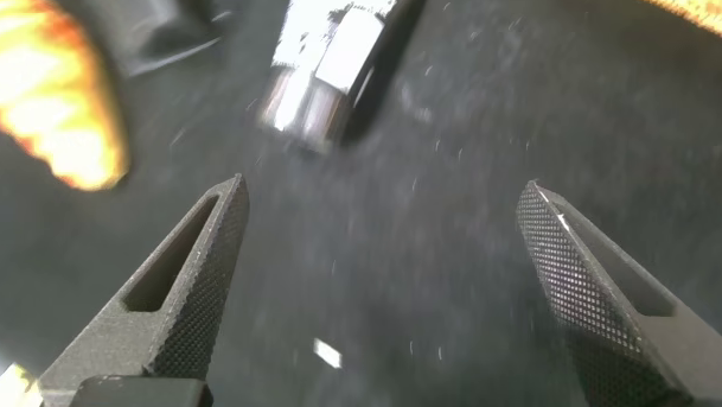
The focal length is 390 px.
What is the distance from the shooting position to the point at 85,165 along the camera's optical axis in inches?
10.16

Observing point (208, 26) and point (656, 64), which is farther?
point (208, 26)

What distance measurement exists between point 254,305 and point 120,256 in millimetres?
115

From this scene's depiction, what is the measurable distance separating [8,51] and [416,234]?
0.907 feet

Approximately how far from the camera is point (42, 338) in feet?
1.042

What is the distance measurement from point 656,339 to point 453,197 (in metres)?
0.156

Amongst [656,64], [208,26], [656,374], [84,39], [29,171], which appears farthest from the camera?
[29,171]

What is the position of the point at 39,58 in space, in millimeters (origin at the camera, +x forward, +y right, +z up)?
(239, -203, 91)

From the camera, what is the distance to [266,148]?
0.250m

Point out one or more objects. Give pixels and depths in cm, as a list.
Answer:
- tube (327, 65): 19.4 cm

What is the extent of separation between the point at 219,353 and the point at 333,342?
9.0 centimetres

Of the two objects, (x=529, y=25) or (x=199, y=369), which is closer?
(x=199, y=369)

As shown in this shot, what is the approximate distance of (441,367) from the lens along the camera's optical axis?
0.242 m

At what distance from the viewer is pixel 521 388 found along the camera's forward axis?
0.761 ft

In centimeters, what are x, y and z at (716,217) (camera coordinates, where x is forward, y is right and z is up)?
(19.8, 18.2, -0.7)

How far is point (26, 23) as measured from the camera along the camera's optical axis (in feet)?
0.791

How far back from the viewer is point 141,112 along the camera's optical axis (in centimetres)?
26.8

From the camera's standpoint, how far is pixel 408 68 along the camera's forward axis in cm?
22.4
